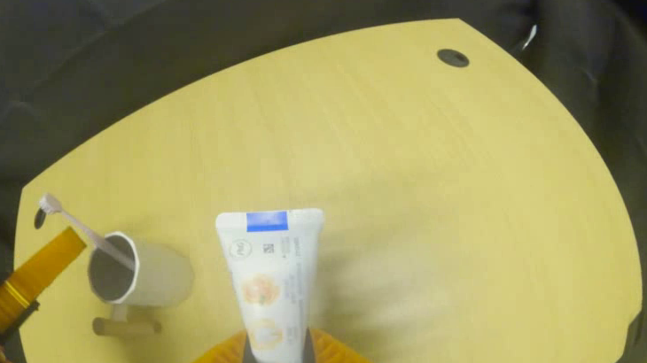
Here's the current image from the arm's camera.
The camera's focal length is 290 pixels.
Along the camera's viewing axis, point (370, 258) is 28 centimetres out.
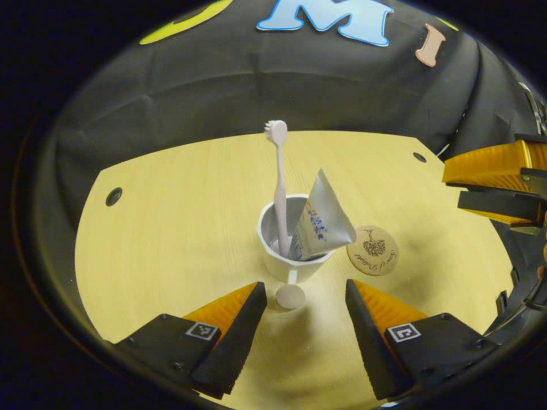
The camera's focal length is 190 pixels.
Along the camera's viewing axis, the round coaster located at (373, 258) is 21 centimetres out.
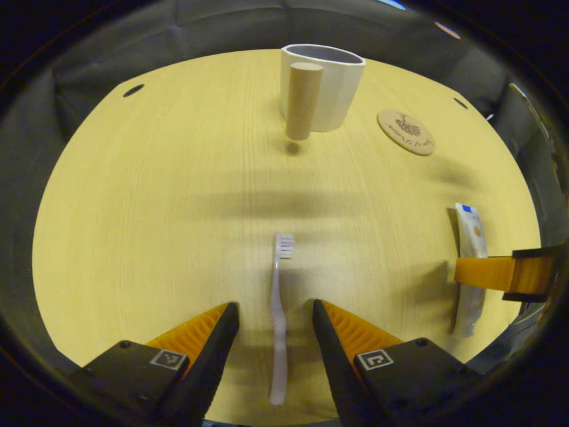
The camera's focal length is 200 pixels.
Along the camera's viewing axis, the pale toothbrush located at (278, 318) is 13 centimetres out.
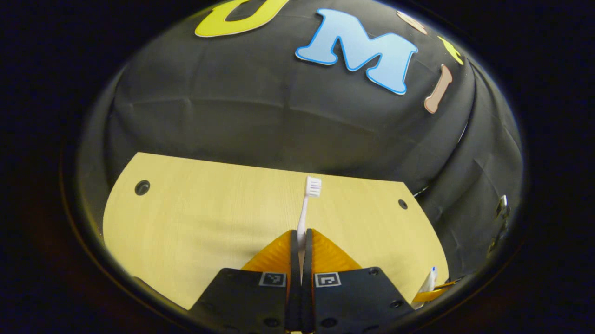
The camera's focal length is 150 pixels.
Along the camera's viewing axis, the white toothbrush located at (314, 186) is 15 centimetres out.
